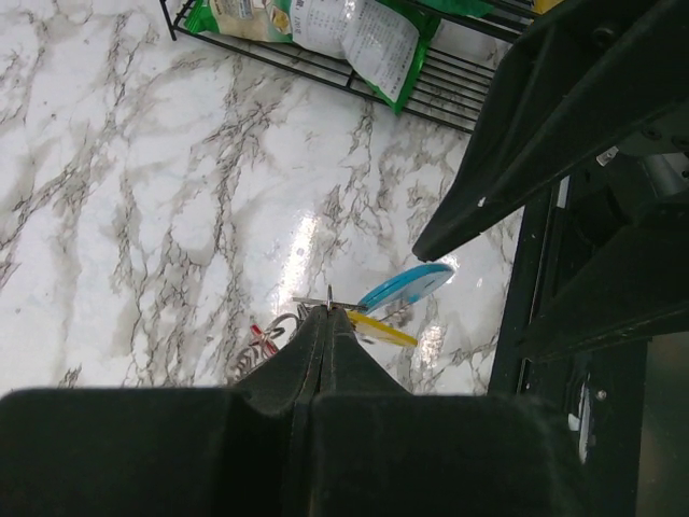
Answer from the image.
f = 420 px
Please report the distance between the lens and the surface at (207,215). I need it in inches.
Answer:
17in
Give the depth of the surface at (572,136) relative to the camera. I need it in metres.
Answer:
0.10m
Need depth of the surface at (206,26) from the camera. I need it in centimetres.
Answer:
47cm
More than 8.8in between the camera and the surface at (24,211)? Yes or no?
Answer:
yes
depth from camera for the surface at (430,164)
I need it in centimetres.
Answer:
48cm
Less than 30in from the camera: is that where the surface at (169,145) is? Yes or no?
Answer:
yes
